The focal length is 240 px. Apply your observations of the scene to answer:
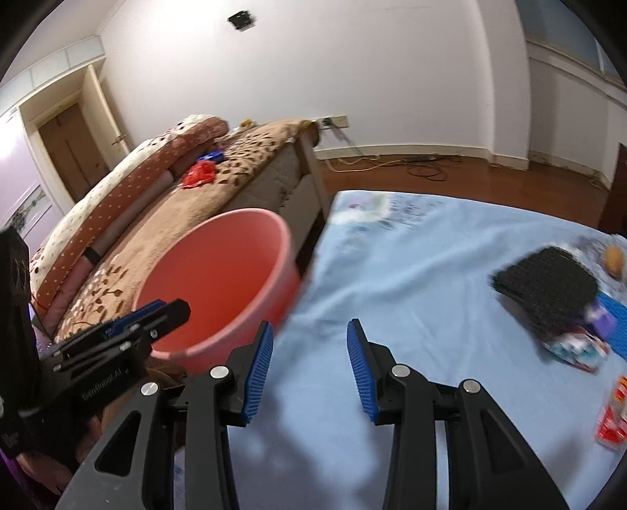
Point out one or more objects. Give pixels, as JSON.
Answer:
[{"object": "little packets", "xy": [578, 347]}, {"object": "red wrapper", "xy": [611, 416]}]

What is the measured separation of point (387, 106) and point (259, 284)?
1477 millimetres

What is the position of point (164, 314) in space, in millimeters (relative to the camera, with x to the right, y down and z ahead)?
(-100, 33, 139)

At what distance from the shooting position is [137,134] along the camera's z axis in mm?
1932

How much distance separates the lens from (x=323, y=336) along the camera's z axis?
19.5 centimetres

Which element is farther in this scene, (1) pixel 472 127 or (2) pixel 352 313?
(1) pixel 472 127

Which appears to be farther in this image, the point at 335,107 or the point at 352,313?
the point at 335,107

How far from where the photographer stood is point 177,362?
0.579ft

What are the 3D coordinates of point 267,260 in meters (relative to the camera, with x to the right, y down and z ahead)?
(-0.062, -0.008, 0.339)

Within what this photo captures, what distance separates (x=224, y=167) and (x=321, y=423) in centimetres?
61.4

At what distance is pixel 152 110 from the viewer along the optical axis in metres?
1.657

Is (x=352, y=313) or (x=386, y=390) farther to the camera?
(x=352, y=313)

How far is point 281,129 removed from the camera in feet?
2.432

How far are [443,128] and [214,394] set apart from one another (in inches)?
67.75

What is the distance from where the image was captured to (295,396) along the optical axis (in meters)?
0.167

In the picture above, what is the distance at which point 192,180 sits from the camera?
0.520m

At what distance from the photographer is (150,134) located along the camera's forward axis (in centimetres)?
189.9

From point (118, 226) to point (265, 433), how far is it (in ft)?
1.996
